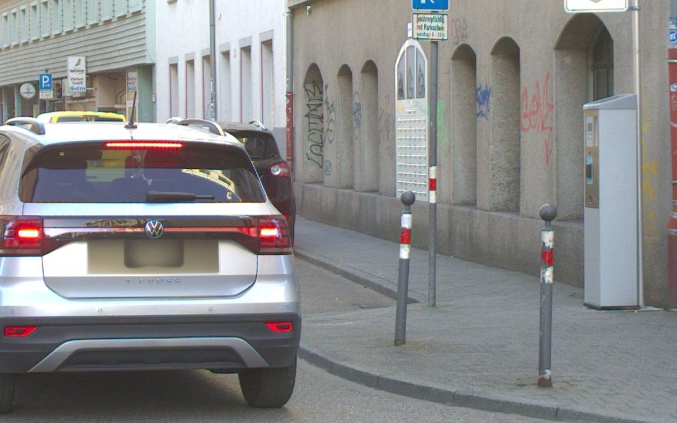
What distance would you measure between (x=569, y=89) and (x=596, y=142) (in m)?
0.55

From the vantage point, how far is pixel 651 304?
15.6 meters

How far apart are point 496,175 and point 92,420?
11.8 meters

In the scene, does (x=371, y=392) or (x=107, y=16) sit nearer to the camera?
(x=371, y=392)

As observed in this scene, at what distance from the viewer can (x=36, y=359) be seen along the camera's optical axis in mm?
9826

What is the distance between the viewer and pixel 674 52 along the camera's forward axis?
16091mm

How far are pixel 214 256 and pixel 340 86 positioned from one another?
2229cm

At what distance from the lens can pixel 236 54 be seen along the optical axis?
132 ft

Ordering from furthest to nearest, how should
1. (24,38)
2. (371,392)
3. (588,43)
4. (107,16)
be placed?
(24,38) → (107,16) → (588,43) → (371,392)

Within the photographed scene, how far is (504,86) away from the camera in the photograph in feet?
69.6

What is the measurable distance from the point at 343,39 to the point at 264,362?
20404 mm

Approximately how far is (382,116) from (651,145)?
40.3ft

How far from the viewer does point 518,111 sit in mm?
21045

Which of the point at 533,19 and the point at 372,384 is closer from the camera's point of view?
the point at 372,384

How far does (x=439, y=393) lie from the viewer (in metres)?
11.6

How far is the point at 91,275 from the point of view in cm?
991

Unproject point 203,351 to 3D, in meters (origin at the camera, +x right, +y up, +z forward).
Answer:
(-0.68, -0.70, 9.99)

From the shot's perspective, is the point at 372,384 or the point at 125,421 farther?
the point at 372,384

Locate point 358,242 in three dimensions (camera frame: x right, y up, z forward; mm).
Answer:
(256, -383, 24858)

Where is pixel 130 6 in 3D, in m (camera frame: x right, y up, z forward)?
(-5.45, 5.34, 51.97)

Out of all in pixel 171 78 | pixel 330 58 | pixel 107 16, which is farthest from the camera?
pixel 107 16

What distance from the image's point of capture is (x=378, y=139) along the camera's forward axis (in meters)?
27.9

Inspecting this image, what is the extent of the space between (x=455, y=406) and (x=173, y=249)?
6.72 ft
